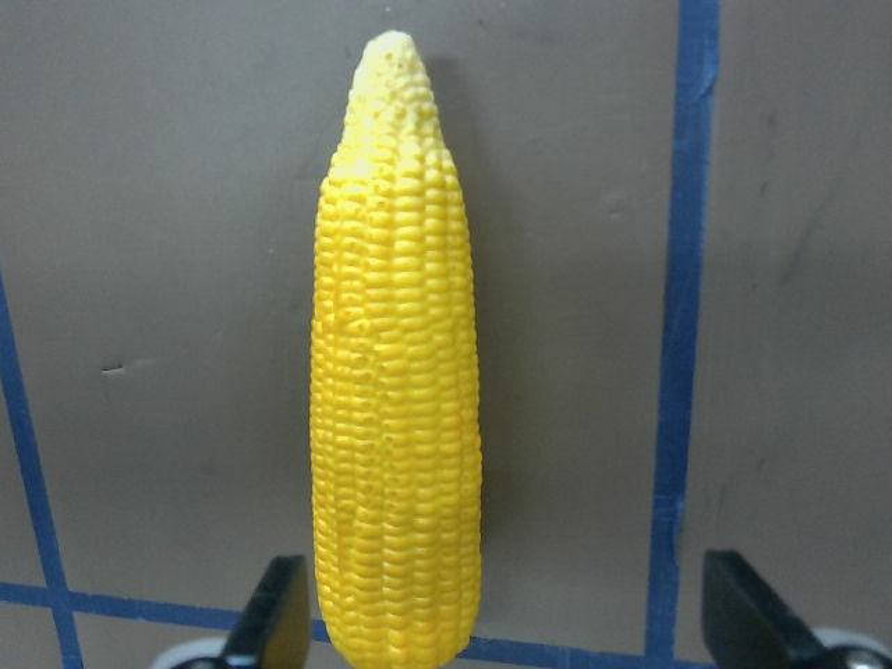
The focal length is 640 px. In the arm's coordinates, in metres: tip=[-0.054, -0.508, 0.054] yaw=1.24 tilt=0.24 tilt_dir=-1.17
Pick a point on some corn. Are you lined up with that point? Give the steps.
Corn: at (395, 432)
Spot straight below the gripper: (516, 467)
Offset right in the picture ≈ -0.029 m
Offset up in the picture ≈ 0.029 m
Picture right, in the arm's axes = (cos(yaw), sin(yaw)) = (cos(1.24), sin(1.24)) = (0.325, 0.946)
Picture up, in the arm's axes = (-sin(yaw), cos(yaw)) = (-0.946, 0.325)
Move = offset right × picture right + offset up × picture up = -0.029 × (0.325, 0.946) + 0.029 × (-0.946, 0.325) = (-0.037, -0.018) m
New position = tip + move = (-0.054, -0.508) + (-0.037, -0.018) = (-0.091, -0.526) m
Length of the move = √((-0.037)² + (-0.018)²) = 0.041 m
Lined up (within 0.02 m)? 0.041 ≥ 0.02, so no
